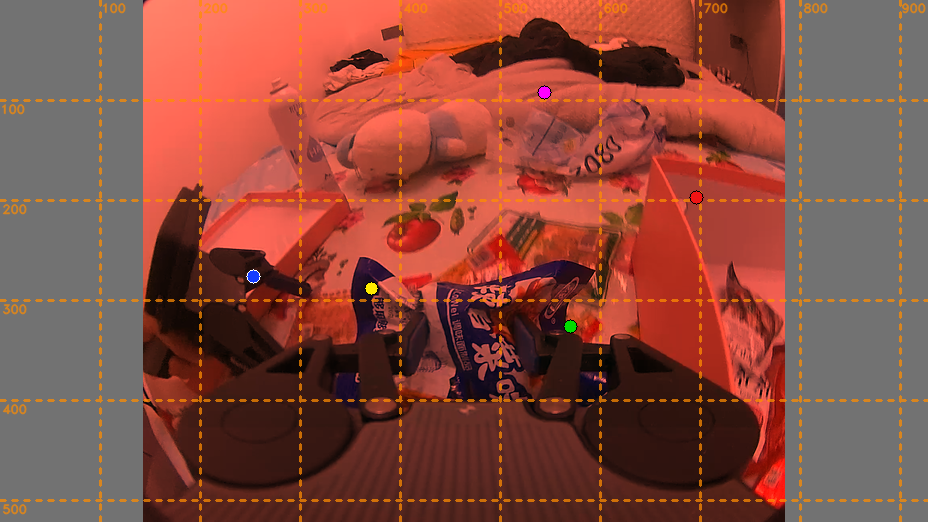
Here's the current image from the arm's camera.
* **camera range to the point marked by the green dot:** 0.236 meters
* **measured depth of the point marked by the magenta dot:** 0.505 meters
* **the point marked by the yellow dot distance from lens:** 0.155 meters
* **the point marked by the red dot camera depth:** 0.214 meters
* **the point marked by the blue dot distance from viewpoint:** 0.238 meters
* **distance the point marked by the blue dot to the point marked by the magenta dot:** 0.553 meters
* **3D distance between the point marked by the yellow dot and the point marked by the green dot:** 0.167 meters
